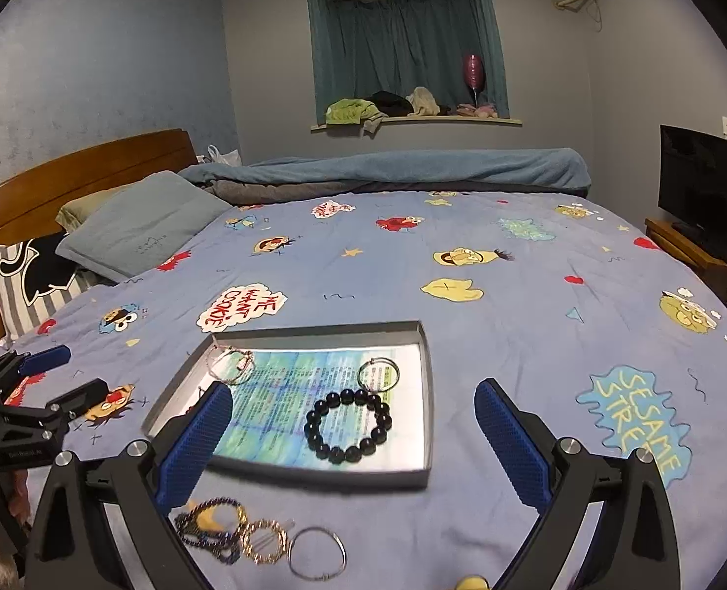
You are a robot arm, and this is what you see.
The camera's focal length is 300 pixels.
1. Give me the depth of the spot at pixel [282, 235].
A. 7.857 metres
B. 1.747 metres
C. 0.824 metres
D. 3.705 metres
C
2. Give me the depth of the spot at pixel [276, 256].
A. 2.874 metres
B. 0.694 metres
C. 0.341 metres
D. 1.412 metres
B
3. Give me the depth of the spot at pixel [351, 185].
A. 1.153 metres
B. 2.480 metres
A
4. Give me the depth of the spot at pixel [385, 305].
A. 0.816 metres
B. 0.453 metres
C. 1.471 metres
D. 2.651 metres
B
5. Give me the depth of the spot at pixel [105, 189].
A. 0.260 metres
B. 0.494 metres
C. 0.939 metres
C
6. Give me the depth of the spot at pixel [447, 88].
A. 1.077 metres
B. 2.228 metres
B
